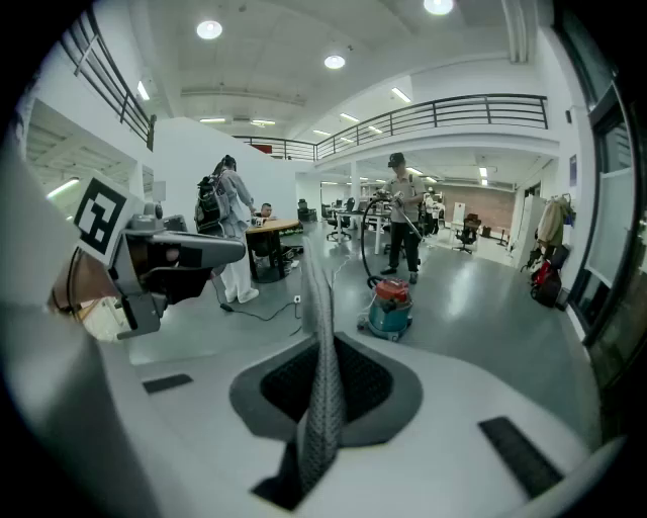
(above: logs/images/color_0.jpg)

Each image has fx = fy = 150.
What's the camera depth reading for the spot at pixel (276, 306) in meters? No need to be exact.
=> Relative to the camera, the spot at pixel (276, 306) sits at a depth of 1.6 metres.
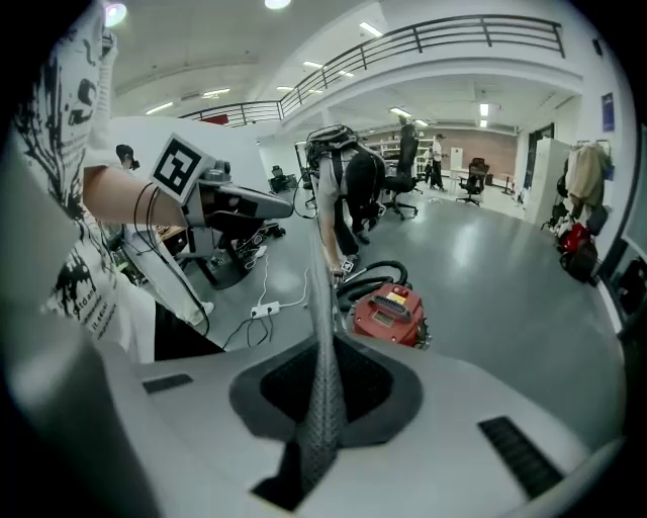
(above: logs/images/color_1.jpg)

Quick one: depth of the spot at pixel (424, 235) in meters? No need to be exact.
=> In this image, the depth of the spot at pixel (424, 235) is roughly 1.6 metres.
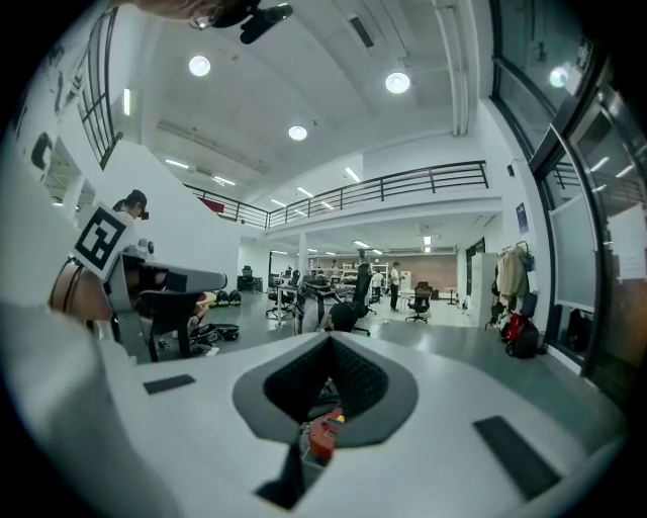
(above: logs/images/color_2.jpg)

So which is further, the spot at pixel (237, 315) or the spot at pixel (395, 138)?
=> Seen from the camera, of the spot at pixel (237, 315) and the spot at pixel (395, 138) the further one is the spot at pixel (395, 138).
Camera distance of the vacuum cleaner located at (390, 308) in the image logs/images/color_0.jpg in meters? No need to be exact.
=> Along the camera's viewing axis, the vacuum cleaner located at (390, 308) in the image logs/images/color_0.jpg is 1.0 metres out.
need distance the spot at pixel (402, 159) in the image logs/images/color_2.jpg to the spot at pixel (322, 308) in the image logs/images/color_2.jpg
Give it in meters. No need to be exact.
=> In the real scene, the spot at pixel (402, 159) in the image logs/images/color_2.jpg and the spot at pixel (322, 308) in the image logs/images/color_2.jpg are separated by 4.6 metres, point to point.
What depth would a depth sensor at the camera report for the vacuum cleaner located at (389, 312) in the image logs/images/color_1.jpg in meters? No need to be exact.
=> The depth of the vacuum cleaner located at (389, 312) in the image logs/images/color_1.jpg is 0.4 metres.
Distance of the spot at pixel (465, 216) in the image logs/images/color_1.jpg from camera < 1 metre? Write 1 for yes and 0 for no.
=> 0
